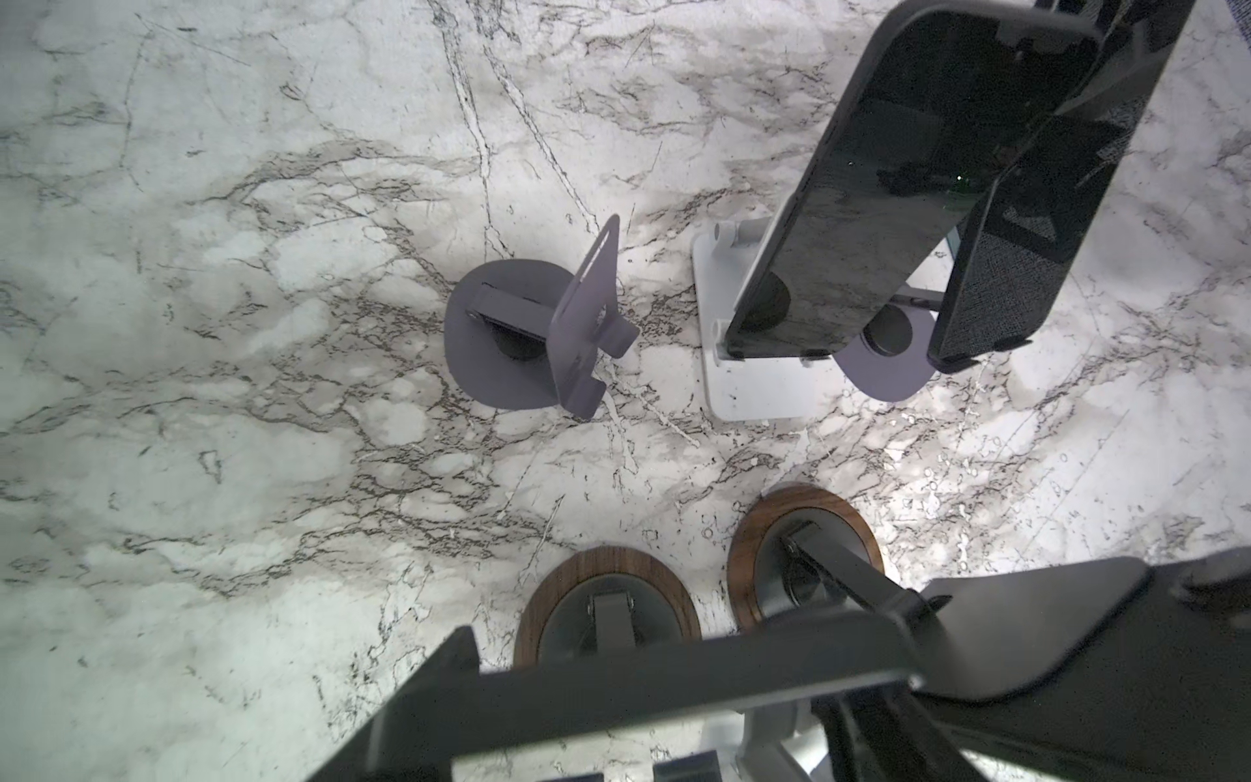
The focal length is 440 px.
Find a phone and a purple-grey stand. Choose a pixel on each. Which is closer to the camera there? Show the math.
Phone: at (966, 69), depth ≈ 12.4 cm
Purple-grey stand: at (532, 318), depth ≈ 22.0 cm
Compare the depths: 12.4 < 22.0
Closer to the camera: phone
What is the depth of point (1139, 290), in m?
0.345
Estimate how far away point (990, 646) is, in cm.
12.8
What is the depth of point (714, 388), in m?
0.255
